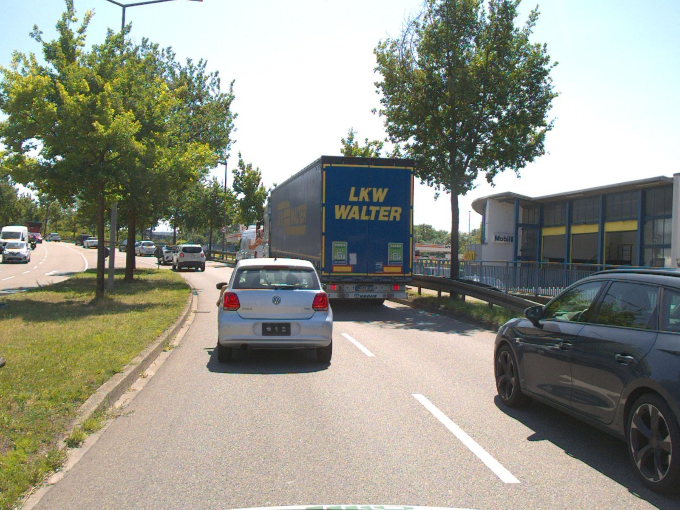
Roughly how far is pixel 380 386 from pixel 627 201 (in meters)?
32.1

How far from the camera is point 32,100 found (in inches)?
644

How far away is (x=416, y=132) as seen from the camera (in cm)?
2173

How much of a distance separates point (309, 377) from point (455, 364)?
98.2 inches

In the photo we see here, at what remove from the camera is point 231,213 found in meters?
66.5

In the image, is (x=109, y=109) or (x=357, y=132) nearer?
(x=109, y=109)

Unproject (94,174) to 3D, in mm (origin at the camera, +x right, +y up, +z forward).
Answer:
(-6057, 1904, 16788)

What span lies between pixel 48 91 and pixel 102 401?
41.3ft

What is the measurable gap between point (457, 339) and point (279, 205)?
53.6ft

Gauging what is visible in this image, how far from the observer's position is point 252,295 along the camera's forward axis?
9.40m

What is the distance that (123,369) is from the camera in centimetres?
805

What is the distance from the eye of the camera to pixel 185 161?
18.2 meters

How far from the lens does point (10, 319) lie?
14.1 m

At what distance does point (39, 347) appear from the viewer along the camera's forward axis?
392 inches

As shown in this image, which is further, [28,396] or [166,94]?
[166,94]

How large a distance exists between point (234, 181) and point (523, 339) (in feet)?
160

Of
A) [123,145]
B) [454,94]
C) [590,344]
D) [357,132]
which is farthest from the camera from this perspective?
[357,132]

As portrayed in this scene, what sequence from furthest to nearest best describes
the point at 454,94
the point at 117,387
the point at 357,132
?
1. the point at 357,132
2. the point at 454,94
3. the point at 117,387

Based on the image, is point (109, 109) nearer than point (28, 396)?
No

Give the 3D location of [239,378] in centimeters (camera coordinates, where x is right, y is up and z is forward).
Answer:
(-124, -146, 849)

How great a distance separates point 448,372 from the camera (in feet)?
30.3

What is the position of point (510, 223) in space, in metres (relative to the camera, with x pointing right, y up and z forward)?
(11.31, 1.99, 45.76)

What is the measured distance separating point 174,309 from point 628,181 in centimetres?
2649
